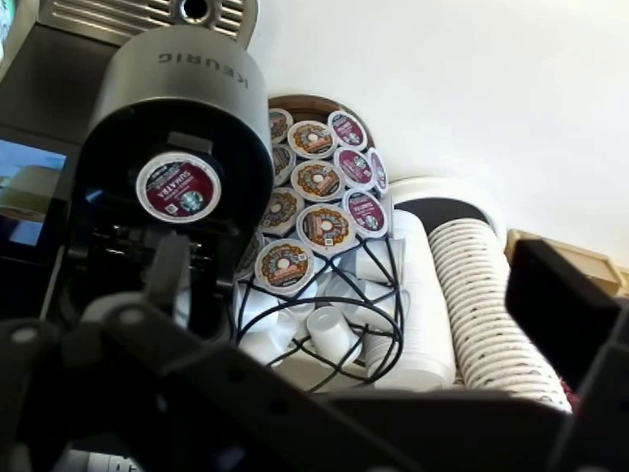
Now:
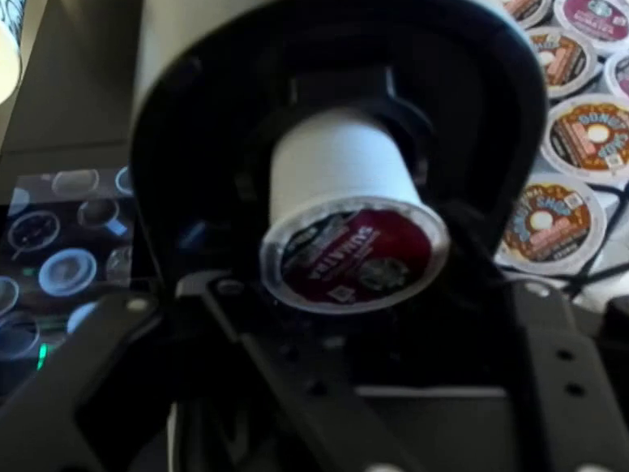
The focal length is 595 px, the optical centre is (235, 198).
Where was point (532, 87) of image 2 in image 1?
[267, 172]
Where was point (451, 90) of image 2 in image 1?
[236, 162]
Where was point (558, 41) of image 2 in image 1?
[329, 172]
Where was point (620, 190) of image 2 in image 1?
[327, 258]
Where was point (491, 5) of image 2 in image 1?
[257, 131]
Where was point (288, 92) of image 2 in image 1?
[167, 137]
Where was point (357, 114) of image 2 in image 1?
[193, 157]
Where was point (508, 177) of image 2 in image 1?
[255, 213]
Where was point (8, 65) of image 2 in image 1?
out of view
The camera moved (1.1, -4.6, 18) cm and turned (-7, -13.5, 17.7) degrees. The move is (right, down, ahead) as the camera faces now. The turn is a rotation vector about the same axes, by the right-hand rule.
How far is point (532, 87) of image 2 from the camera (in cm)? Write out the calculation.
Match in image 1: (267, 172)
Lens distortion: small
Without the rotation = (267, 172) rotated by (7, 13.5, -17.7) degrees = (390, 65)
Shift in x = 390 − 532 = -142 px
Pixels from centre = 390 − 235 = 155 px
Depth = (focal length × move right − pixels from centre × move ahead) / shift = (595 × 1.1 − 155 × 18) / (-142) = (654.5 − 2790) / (-142) = -2135.5 / (-142) = 15.0 cm
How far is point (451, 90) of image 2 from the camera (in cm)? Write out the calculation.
Match in image 1: (236, 162)
Lens distortion: small
Without the rotation = (236, 162) rotated by (7, 13.5, -17.7) degrees = (355, 66)
Shift in x = 355 − 451 = -96 px
Pixels from centre = 355 − 235 = 120 px
Depth = (focal length × move right − pixels from centre × move ahead) / shift = (595 × 1.1 − 120 × 18) / (-96) = (654.5 − 2160) / (-96) = -1505.5 / (-96) = 15.7 cm
